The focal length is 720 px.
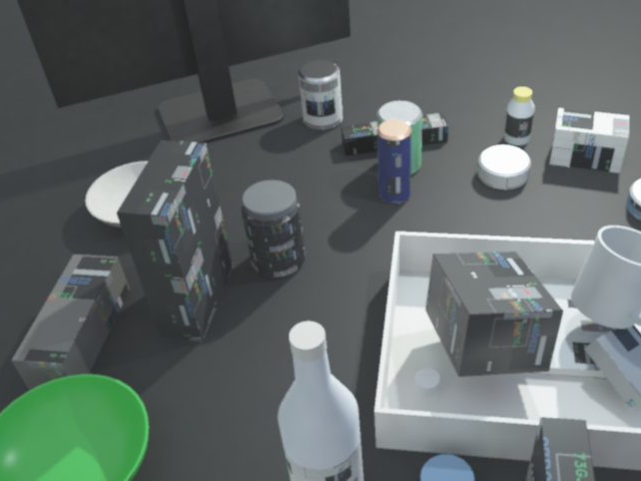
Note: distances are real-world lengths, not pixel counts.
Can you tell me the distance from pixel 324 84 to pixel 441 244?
0.42 m

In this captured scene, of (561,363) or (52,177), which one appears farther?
(52,177)

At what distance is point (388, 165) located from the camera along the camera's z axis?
1.13 meters

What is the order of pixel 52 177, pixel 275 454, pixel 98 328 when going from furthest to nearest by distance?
pixel 52 177 → pixel 98 328 → pixel 275 454

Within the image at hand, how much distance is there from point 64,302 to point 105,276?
6.4 centimetres

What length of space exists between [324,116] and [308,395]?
2.557 ft

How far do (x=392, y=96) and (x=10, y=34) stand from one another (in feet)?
3.11

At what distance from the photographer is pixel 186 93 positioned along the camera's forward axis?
148.6cm

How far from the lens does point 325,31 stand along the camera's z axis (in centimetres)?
138.4

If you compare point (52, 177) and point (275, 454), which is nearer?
point (275, 454)

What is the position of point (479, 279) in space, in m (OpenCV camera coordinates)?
(0.192, 0.047, 0.868)

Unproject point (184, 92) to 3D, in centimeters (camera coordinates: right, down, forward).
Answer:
(-27.6, -30.1, 148.9)

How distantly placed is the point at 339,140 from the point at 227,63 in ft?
0.81

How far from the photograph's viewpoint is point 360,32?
5.337 feet

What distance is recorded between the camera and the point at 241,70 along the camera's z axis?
1.54m

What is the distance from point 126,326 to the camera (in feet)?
3.40

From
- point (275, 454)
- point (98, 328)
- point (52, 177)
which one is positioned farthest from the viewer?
point (52, 177)

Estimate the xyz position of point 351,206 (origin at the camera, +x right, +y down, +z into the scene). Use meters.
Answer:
(0.050, -0.055, 1.187)

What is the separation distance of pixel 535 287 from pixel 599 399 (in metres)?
0.17

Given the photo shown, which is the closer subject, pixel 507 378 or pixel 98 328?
pixel 507 378

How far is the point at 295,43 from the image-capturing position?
1379mm

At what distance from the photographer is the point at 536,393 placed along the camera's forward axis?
2.932ft

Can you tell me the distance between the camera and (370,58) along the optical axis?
1538 mm
